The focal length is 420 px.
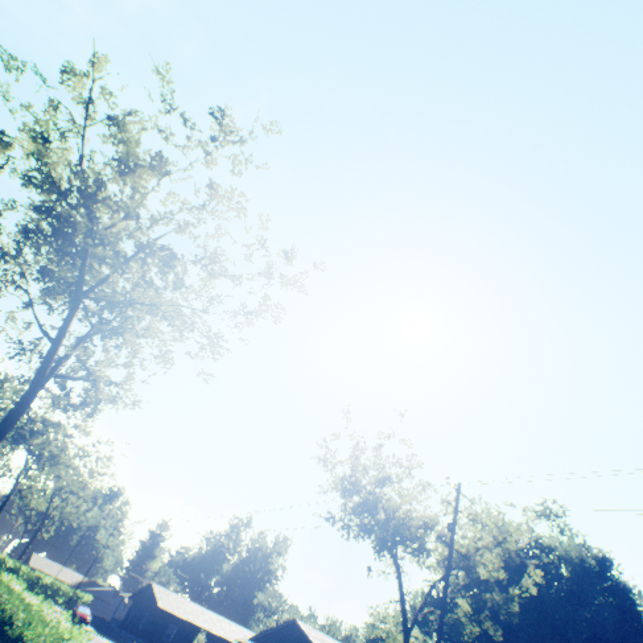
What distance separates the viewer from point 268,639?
3331cm

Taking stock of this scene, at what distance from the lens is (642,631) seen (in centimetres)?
4107

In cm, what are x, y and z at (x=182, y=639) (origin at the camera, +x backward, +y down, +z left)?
(-4627, 3710, 1625)

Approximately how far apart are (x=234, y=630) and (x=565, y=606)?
39.2 metres

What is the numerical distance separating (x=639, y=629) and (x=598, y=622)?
3559 mm

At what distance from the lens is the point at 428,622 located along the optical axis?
46175 millimetres

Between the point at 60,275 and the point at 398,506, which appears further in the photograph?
the point at 398,506

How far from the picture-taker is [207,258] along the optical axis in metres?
21.9

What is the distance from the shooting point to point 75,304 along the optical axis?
20322 mm

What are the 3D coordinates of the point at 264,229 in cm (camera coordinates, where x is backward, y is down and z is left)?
(-2086, -444, 282)

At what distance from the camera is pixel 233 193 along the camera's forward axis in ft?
68.0

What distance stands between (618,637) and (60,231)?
6050 cm

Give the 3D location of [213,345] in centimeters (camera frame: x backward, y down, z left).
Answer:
(-1937, 114, 505)

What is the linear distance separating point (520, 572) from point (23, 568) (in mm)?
73236

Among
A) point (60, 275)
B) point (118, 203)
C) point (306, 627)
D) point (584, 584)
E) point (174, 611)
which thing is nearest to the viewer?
point (118, 203)

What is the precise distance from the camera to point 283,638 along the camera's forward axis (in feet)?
106

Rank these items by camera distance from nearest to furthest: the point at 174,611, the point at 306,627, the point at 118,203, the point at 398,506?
1. the point at 118,203
2. the point at 398,506
3. the point at 306,627
4. the point at 174,611

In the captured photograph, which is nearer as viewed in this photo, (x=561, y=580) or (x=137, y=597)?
(x=561, y=580)

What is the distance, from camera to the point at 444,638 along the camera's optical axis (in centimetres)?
4278

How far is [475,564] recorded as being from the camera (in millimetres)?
28661

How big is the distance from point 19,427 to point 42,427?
8.66ft

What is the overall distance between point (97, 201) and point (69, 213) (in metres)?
1.29
